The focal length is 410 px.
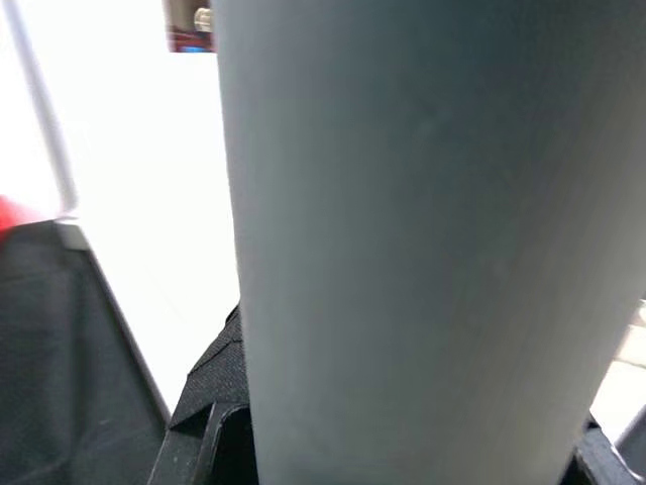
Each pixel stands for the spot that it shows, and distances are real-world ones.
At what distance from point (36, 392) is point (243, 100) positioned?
11.38 inches

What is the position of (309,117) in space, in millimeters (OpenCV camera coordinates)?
(-1, -12, 40)

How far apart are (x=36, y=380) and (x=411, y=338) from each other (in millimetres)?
298

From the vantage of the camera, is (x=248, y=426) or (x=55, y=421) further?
(x=55, y=421)

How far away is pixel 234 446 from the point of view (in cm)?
6.0

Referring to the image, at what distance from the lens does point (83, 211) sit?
0.402 metres

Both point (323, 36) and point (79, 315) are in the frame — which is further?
point (79, 315)

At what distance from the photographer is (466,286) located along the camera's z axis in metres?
0.043

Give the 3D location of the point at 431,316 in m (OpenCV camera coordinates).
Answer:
(0.012, 0.008, 0.045)

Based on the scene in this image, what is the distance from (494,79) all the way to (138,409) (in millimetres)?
263

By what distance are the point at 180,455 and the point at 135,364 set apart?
234 mm

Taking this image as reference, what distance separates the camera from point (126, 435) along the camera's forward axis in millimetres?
224

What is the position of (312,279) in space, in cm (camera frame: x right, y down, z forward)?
(-0.1, 0.4, 4.7)

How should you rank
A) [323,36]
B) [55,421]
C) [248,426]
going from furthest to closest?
[55,421] → [248,426] → [323,36]

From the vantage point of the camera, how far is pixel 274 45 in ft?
0.126

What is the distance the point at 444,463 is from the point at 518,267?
31 mm

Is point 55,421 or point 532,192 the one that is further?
point 55,421

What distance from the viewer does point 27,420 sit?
0.235 meters

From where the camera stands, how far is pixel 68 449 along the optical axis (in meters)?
0.219

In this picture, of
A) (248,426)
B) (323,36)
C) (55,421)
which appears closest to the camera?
(323,36)

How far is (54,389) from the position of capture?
0.252 metres

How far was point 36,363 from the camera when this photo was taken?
270 millimetres

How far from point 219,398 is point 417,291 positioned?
38 mm
